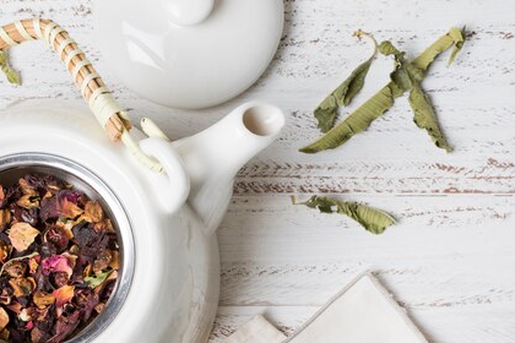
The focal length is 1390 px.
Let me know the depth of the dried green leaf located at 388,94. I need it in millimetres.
Around 662 millimetres.
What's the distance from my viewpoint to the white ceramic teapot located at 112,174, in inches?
Around 22 inches.
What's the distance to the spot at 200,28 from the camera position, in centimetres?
Around 64 centimetres.
